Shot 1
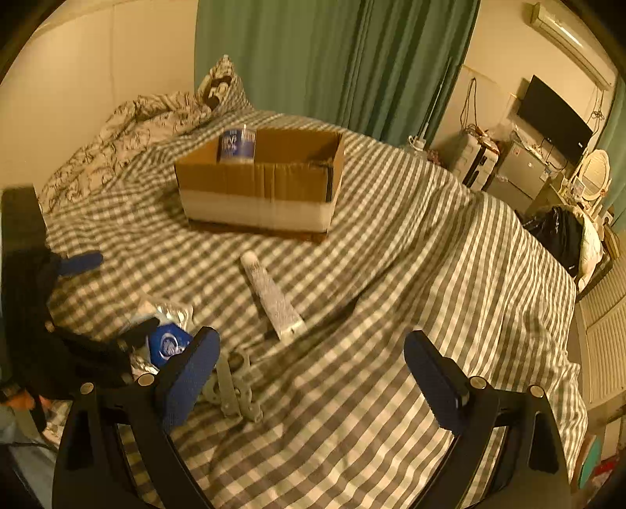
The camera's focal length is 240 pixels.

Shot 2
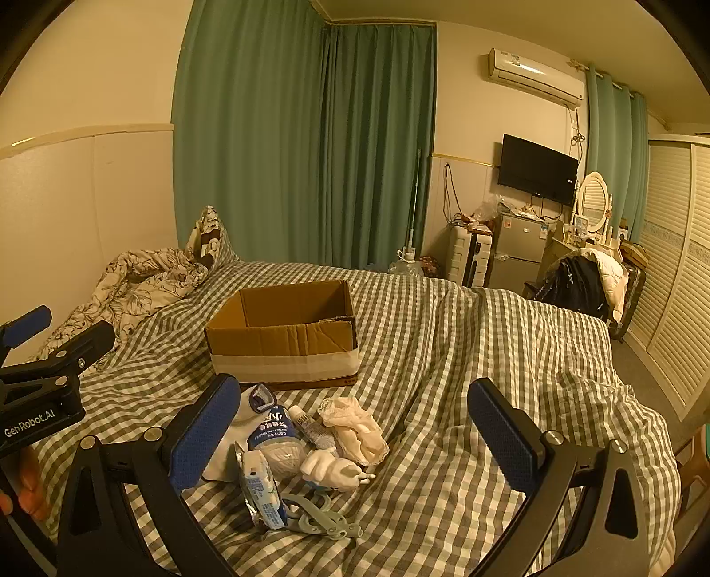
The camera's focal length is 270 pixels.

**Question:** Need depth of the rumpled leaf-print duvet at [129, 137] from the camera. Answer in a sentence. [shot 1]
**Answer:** The camera is 439 mm from the rumpled leaf-print duvet at [129, 137].

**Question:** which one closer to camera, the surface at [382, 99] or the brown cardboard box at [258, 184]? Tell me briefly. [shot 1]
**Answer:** Pretty sure it's the brown cardboard box at [258, 184].

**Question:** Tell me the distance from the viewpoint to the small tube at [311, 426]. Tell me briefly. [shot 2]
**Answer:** 319 mm from the camera.

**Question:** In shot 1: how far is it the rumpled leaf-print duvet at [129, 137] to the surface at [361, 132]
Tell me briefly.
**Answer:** Roughly 2117 mm.

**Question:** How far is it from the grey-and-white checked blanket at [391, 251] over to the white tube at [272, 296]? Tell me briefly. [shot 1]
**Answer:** That's roughly 186 mm.

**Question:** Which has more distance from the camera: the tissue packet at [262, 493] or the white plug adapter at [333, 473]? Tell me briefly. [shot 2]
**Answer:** The white plug adapter, it's more distant.

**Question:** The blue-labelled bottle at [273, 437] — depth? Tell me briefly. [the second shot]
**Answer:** 267 mm, roughly.

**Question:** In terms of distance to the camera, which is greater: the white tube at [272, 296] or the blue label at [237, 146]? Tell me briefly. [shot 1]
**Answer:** The blue label is the farther one.

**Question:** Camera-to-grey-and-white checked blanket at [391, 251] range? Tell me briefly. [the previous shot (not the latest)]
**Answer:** Its depth is about 342 mm.

